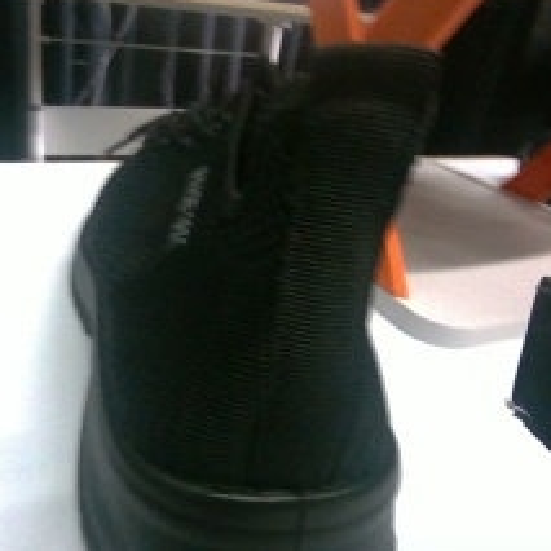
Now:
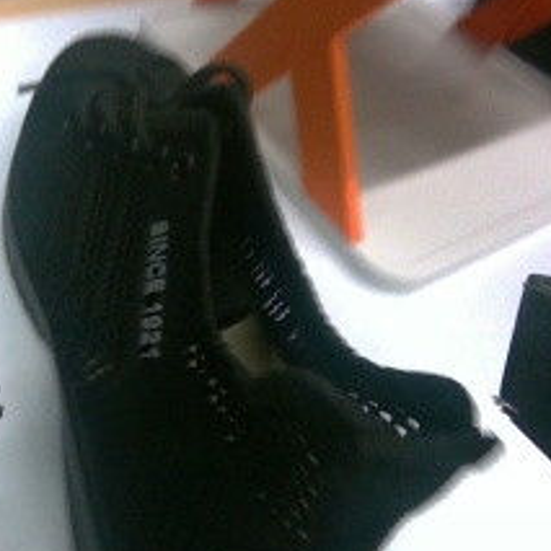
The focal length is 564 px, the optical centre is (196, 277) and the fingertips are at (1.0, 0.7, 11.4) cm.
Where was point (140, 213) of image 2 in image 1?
[186, 170]
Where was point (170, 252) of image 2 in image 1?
[206, 184]
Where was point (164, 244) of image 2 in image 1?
[202, 181]
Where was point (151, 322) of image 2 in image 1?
[181, 224]
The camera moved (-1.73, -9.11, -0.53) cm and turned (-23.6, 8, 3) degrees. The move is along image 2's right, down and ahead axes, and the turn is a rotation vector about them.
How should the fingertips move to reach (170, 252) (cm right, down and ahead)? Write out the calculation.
In image 1: (206, 184)
Lens distortion: small
With the camera's turn undone = (206, 184) rotated by (23.6, -8, -3) degrees = (108, -89)
Parallax in y = -89 − 252 = -341 px
Pixels from centre = -89 − 277 = -366 px
Depth = (focal length × move down − pixels from centre × move ahead) ÷ parallax = (564 × (-9.11) − (-366) × (-0.53)) ÷ (-341) = (-5138.04 − 193.98) ÷ (-341) = -5332.02 ÷ (-341) = 15.6 cm
Right of the camera = (x − centre x) × depth ÷ focal length = (170 − 196) × 15.6 ÷ 564 = -0.7 cm
Down from the camera = (y − centre y) × depth ÷ focal length = (252 − 277) × 15.6 ÷ 564 = -0.7 cm
From the fingertips = (right, down, depth) − fingertips = (-0.7, -0.7, 15.6) − (1.0, 0.7, 11.4) = (-1.7, -1.4, 4.2) cm
Between the fingers? no
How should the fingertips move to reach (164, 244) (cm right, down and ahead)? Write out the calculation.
In image 1: (202, 181)
Lens distortion: small
With the camera's turn undone = (202, 181) rotated by (23.6, -8, -3) degrees = (103, -94)
Parallax in y = -94 − 244 = -338 px
Pixels from centre = -94 − 277 = -371 px
Depth = (focal length × move down − pixels from centre × move ahead) ÷ parallax = (564 × (-9.11) − (-371) × (-0.53)) ÷ (-338) = (-5138.04 − 196.63) ÷ (-338) = -5334.67 ÷ (-338) = 15.8 cm
Right of the camera = (x − centre x) × depth ÷ focal length = (164 − 196) × 15.8 ÷ 564 = -0.9 cm
Down from the camera = (y − centre y) × depth ÷ focal length = (244 − 277) × 15.8 ÷ 564 = -0.9 cm
From the fingertips = (right, down, depth) − fingertips = (-0.9, -0.9, 15.8) − (1.0, 0.7, 11.4) = (-1.9, -1.6, 4.4) cm
Between the fingers? no
